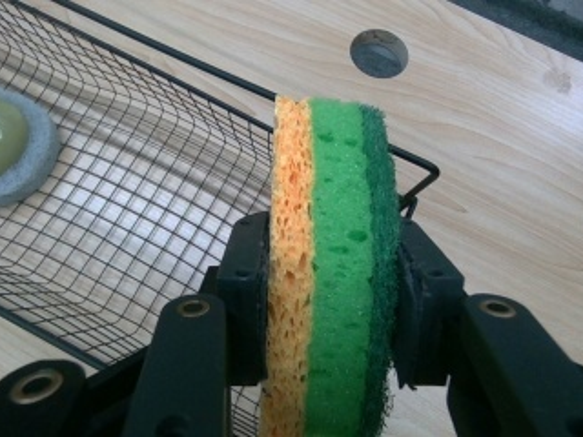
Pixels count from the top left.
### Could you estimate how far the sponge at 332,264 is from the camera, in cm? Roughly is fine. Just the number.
7

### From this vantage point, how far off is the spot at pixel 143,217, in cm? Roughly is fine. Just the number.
27

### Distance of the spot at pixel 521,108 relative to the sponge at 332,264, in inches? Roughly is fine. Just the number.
13

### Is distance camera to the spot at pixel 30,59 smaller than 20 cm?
no

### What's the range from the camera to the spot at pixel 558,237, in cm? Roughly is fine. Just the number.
29

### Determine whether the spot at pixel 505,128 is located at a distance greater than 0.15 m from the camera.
yes

